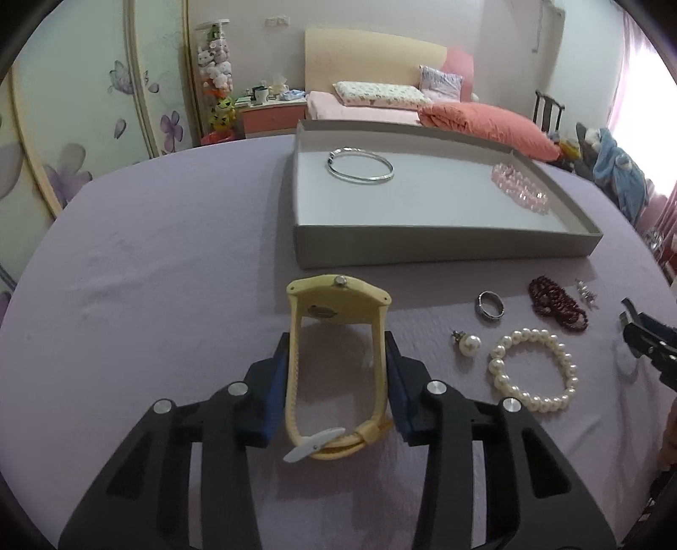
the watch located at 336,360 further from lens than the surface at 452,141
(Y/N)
N

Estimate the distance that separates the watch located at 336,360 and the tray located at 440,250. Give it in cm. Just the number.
9.7

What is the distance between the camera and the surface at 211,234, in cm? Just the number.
18.6

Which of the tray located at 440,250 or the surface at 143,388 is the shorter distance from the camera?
surface at 143,388

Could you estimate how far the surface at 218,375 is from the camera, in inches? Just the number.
4.7

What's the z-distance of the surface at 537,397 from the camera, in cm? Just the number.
10.6

